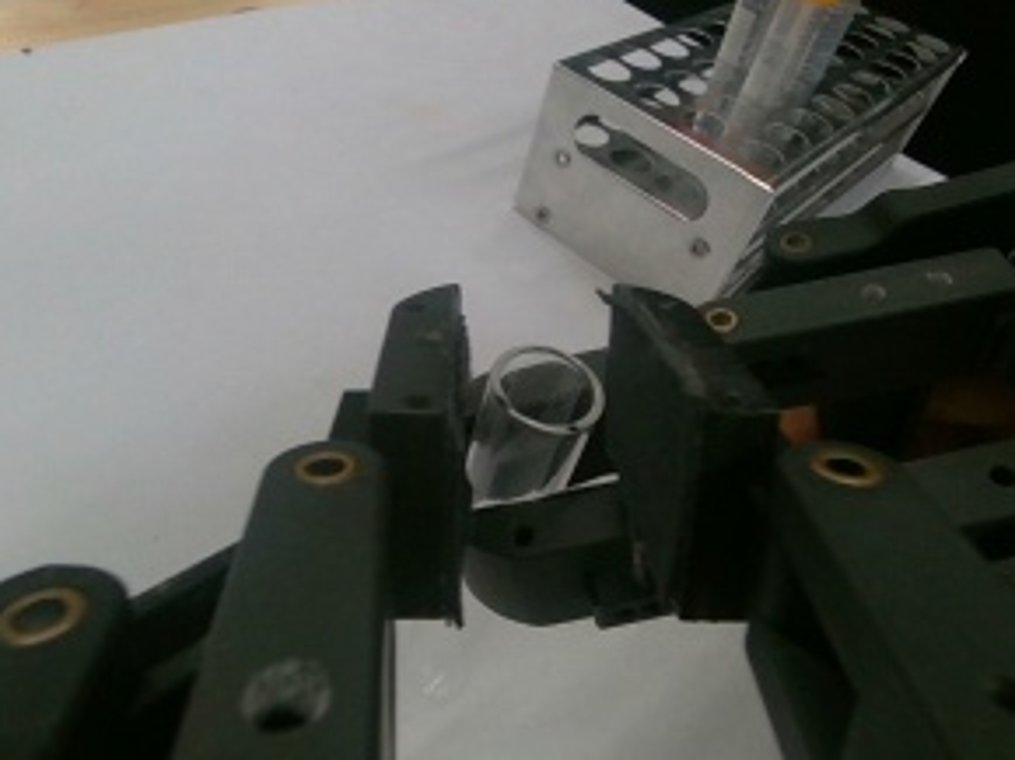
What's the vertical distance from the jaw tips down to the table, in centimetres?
The drop is 12.7 centimeters.
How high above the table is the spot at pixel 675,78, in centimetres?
It's 7.2 centimeters up.
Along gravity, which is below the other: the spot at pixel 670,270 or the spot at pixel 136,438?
It's the spot at pixel 136,438.
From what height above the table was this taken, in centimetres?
The camera is at 20.6 centimeters.
